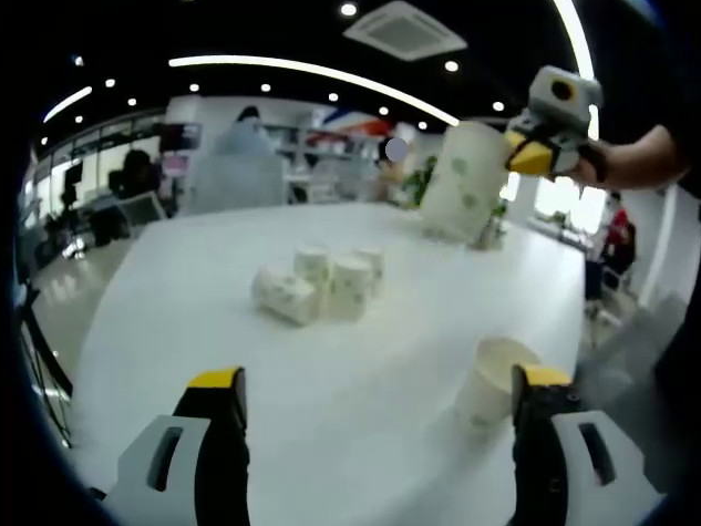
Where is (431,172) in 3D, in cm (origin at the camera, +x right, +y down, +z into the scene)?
(27.3, -31.6, 73.9)

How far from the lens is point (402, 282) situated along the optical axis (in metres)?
0.47

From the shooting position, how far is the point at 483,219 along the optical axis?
161 mm

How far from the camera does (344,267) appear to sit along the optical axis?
12.46 inches

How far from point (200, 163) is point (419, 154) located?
20.595 feet

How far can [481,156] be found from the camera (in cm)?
14.3

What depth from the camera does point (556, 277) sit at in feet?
1.97

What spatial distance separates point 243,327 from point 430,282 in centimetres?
37.2

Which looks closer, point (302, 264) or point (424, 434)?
point (424, 434)

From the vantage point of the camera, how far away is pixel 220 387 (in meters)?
0.08

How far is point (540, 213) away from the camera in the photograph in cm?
371.1

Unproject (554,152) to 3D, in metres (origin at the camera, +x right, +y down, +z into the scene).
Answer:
(0.171, -0.098, 0.128)

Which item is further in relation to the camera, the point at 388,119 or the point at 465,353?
the point at 388,119

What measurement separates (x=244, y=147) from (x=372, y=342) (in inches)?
85.73

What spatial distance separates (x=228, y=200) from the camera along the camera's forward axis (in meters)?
0.95

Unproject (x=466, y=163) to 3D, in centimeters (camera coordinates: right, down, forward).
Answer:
(8.5, -7.5, 14.9)

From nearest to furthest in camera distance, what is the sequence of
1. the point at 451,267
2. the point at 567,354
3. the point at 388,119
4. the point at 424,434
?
the point at 424,434
the point at 567,354
the point at 451,267
the point at 388,119

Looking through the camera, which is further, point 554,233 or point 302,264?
point 554,233

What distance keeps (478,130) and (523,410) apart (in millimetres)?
183

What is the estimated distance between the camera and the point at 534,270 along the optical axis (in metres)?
0.64

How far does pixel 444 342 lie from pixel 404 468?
19.9 centimetres

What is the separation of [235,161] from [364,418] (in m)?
1.12

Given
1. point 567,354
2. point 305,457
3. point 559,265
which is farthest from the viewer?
point 559,265
